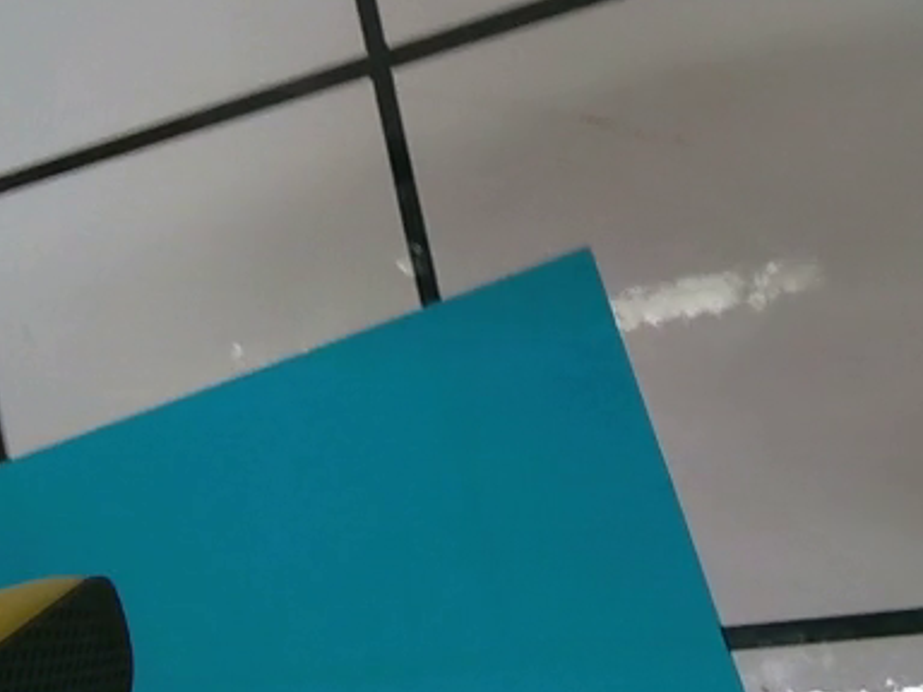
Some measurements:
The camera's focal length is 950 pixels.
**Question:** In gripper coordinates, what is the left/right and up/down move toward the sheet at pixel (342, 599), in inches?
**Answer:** left 1.6in; down 2.0in

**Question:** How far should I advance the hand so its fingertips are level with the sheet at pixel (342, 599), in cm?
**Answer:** 5.4cm

